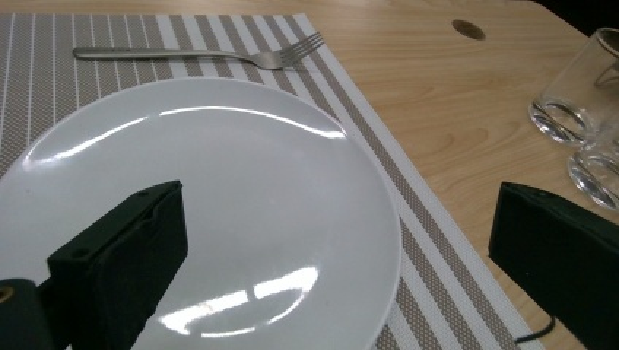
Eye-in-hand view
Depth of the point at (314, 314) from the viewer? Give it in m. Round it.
Roughly 0.15 m
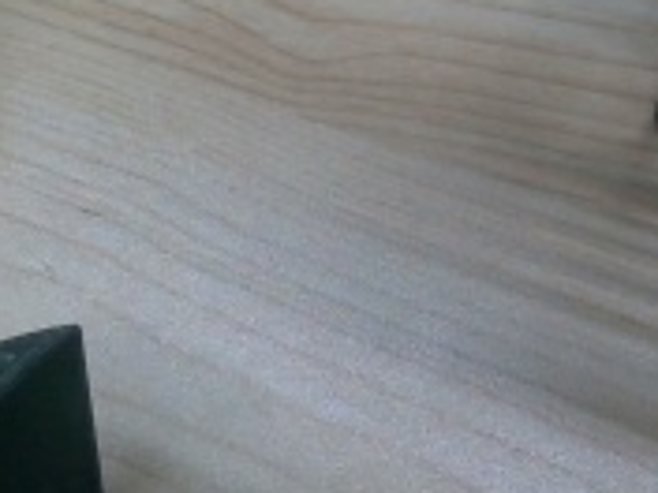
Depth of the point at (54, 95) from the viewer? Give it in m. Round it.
Roughly 0.13 m
